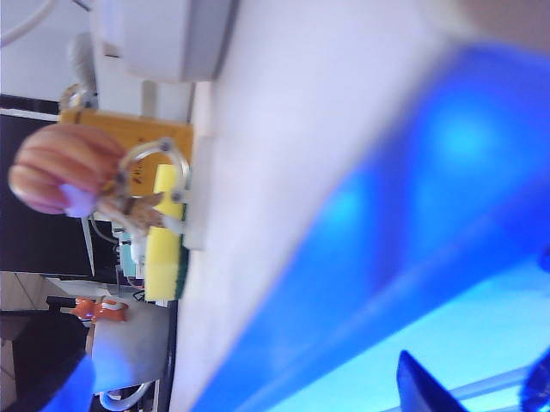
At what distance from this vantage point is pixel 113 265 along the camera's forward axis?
1381 millimetres

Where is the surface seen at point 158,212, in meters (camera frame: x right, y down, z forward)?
(-0.067, 0.004, 0.217)

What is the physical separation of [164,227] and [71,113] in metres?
0.253

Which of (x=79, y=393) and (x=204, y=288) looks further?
(x=204, y=288)

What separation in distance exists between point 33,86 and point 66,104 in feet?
0.851

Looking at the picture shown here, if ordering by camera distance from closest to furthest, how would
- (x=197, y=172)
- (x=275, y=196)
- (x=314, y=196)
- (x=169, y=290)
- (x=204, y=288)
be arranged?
(x=314, y=196)
(x=275, y=196)
(x=204, y=288)
(x=197, y=172)
(x=169, y=290)

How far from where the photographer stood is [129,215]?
0.691 ft

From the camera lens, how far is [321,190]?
56 mm

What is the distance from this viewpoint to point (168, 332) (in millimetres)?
433

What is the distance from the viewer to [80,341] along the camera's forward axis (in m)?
1.521

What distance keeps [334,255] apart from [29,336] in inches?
66.85

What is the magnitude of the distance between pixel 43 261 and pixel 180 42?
901mm

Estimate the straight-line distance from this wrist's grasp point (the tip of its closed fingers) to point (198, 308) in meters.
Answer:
0.110

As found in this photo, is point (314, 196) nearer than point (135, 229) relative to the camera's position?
Yes

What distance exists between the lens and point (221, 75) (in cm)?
20.5

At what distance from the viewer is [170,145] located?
20.9cm

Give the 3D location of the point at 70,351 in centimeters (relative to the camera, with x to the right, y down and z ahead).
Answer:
(-84.9, 59.5, 158.9)

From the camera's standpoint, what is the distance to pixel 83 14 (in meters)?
0.684

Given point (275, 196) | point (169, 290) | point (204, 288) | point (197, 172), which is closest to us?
point (275, 196)

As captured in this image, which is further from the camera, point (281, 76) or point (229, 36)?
point (229, 36)

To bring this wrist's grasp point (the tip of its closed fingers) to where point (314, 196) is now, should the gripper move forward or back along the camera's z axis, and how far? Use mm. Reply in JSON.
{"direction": "back", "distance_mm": 38}

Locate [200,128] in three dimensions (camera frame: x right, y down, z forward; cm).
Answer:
(-6.6, -6.4, 32.7)

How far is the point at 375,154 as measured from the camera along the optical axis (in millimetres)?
45

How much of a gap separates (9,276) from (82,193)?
20.553 ft

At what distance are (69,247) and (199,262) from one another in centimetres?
78.1

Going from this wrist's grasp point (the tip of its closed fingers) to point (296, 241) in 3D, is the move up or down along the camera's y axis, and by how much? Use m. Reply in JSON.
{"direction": "up", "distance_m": 0.031}

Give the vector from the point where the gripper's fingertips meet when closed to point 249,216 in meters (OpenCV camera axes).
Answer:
(0.001, -0.034, 0.005)
